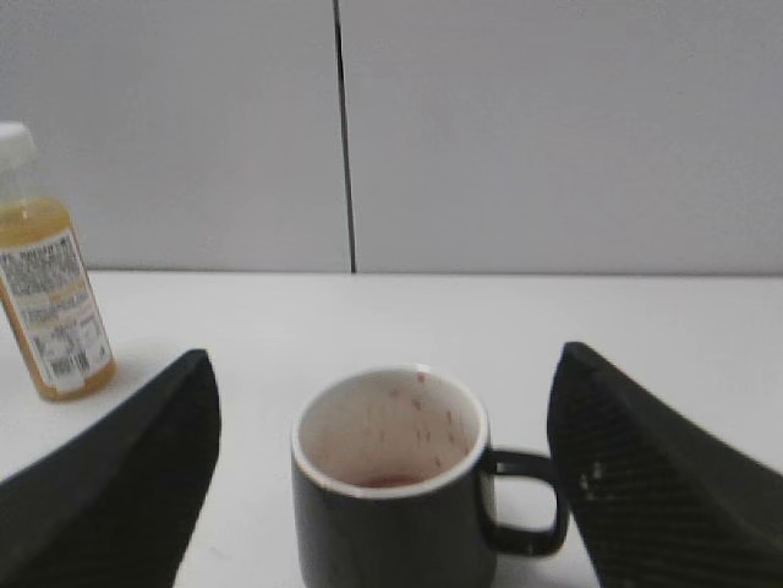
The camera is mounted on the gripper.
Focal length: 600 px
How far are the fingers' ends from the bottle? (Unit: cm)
32.2 cm.

